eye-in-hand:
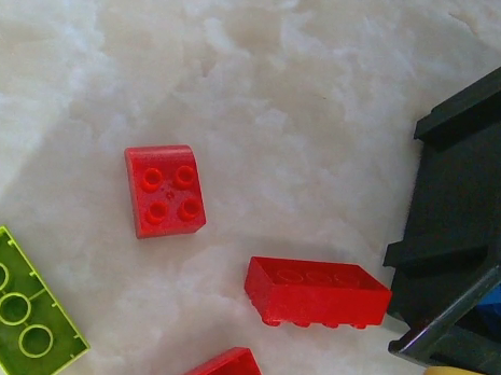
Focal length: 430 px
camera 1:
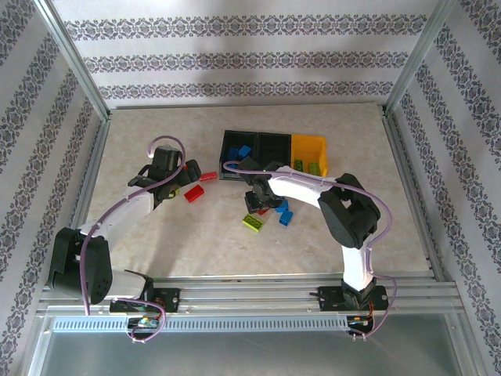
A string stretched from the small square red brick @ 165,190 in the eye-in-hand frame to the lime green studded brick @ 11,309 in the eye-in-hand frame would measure 0.09 m.
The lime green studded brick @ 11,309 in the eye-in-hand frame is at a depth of 0.18 m.
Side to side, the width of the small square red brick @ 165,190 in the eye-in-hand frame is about 0.03 m.
